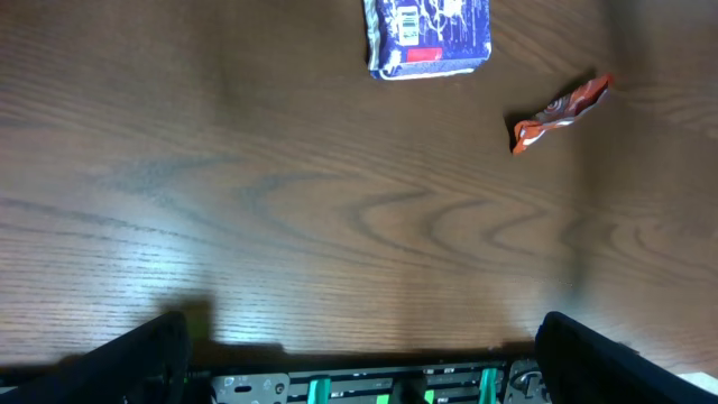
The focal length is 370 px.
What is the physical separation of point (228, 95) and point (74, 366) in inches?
11.96

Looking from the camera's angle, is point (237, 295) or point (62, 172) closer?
point (62, 172)

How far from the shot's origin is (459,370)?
46.4cm

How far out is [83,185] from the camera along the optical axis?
0.297m

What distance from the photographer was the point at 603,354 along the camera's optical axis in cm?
7.1

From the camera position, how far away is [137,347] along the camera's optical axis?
0.075m

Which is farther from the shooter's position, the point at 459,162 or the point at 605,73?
the point at 605,73

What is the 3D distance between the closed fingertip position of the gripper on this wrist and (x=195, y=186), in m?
0.284

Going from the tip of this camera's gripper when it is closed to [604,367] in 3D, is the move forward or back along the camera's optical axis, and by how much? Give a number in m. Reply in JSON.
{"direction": "back", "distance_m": 0.026}

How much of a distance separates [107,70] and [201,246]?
16.6 cm

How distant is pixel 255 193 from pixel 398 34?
0.200 meters

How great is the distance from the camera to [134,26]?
0.296 metres

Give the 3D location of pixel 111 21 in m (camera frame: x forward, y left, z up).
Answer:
(0.290, 0.201, 0.146)

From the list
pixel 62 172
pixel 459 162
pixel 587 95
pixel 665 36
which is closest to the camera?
pixel 62 172

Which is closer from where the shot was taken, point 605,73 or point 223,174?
point 223,174

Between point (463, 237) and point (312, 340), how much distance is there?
0.724 ft

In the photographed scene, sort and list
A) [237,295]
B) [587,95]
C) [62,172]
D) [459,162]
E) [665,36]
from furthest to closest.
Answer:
[665,36] → [587,95] → [459,162] → [237,295] → [62,172]

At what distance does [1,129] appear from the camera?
0.894ft

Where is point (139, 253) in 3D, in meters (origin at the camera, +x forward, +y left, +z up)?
(0.320, 0.196, -0.044)

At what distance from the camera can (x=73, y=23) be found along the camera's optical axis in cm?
28.1

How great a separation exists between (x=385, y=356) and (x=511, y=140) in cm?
31.3

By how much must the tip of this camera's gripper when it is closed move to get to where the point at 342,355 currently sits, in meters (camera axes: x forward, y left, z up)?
(0.319, 0.020, -0.140)

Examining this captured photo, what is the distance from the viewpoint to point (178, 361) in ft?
0.300

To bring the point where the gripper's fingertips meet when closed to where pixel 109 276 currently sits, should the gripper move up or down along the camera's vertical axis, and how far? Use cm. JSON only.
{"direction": "down", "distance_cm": 3.0}

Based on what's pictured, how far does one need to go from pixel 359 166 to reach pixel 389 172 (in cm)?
3.7

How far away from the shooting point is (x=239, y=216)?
350 mm

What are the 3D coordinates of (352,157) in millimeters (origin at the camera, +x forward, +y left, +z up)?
(387, 9, 48)
